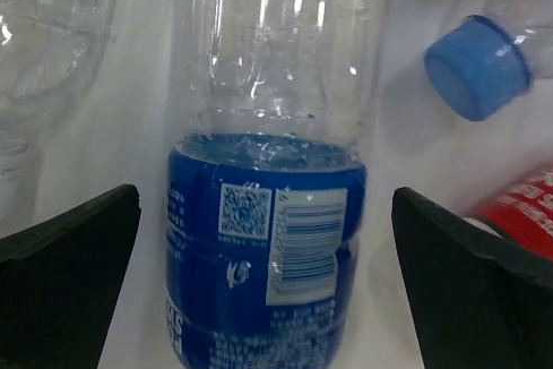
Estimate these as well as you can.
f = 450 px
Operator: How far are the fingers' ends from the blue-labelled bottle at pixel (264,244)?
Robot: 0.031 m, roughly.
